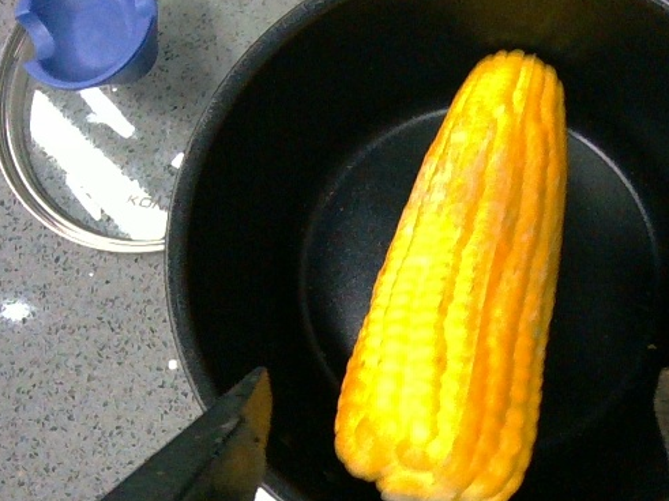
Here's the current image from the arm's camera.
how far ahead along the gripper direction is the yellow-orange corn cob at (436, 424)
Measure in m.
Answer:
approximately 0.026 metres
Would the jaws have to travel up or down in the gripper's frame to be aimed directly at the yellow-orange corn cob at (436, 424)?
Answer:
down
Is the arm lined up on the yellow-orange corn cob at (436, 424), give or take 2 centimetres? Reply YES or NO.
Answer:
NO
